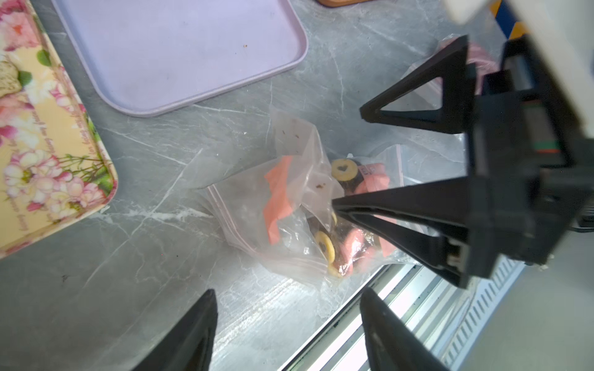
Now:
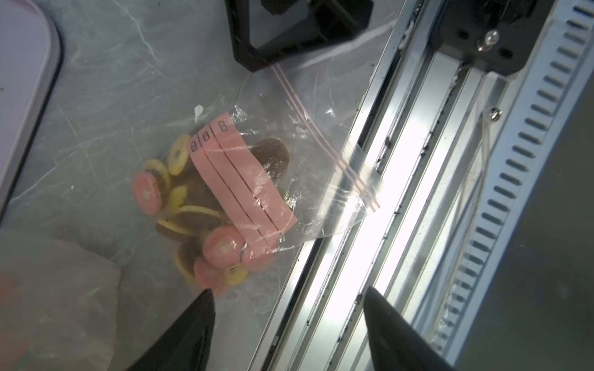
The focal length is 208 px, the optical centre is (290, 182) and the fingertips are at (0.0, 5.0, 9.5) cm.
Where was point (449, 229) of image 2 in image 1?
[444, 324]
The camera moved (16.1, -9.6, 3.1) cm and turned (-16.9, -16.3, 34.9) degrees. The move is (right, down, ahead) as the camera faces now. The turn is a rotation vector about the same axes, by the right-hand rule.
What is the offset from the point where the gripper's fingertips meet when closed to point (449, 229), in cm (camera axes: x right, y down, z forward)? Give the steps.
Match in image 1: (444, 324)
Lens distortion: small
Without the rotation = (444, 324) rotated by (16.9, 16.3, -34.9) degrees = (595, 129)
Shift in x = 595 - 449 = 146 px
Pixels from centre = 595 - 290 = 305 px
Depth = (focal length * move right - pixels from centre * move ahead) / shift = (208 * 16.1 - 305 * 3.1) / 146 = (3348.8 - 945.5) / 146 = 2403.3 / 146 = 16.5 cm
Right of the camera ≈ 12.6 cm
Down from the camera ≈ 3.5 cm
Offset = (right, down, depth) - fingertips = (12.6, 3.5, 16.5) - (0.0, 5.0, 9.5) = (12.6, -1.5, 7.0) cm
Between the fingers? no
